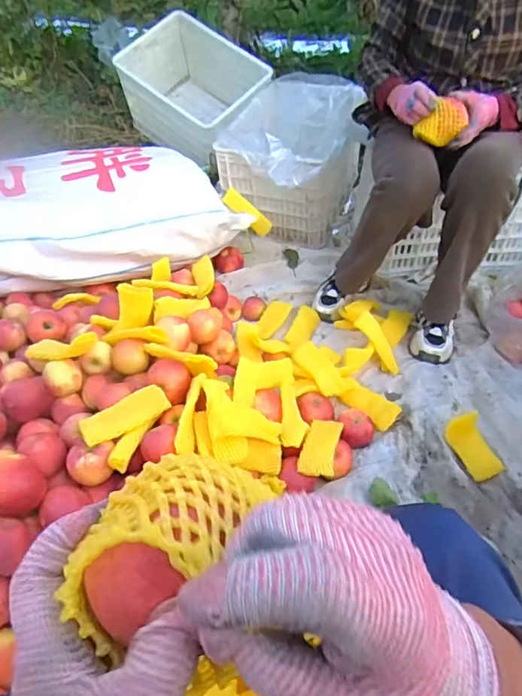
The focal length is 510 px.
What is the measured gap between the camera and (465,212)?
3.501 ft

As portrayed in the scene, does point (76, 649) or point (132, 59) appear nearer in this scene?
point (76, 649)

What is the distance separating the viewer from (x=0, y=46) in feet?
7.103

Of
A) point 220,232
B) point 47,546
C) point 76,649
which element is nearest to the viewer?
point 76,649

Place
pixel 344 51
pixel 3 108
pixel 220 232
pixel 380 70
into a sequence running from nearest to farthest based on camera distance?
pixel 380 70, pixel 220 232, pixel 3 108, pixel 344 51

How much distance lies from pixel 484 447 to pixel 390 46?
925 millimetres

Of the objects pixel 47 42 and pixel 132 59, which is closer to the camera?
pixel 132 59

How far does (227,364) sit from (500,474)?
609 mm

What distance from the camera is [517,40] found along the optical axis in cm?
109.6

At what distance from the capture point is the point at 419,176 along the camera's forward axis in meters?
1.074

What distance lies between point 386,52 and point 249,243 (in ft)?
1.947

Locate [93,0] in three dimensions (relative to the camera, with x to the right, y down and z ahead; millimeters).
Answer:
(-554, -1152, 1699)

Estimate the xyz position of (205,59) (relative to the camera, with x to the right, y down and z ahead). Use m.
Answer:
(-0.204, -1.067, 1.898)

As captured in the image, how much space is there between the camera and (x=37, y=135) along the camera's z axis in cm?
201.0

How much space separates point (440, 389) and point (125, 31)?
2038 millimetres

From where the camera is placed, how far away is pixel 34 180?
54.52 inches

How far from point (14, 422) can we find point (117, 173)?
750 mm

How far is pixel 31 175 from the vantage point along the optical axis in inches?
55.37

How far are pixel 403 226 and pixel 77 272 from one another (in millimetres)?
797

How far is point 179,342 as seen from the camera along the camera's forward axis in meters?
1.066

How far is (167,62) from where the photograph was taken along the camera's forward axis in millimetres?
1877

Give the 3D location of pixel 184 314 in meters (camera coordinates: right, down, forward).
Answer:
(-0.165, -0.072, 1.106)

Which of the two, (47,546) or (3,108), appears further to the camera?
(3,108)
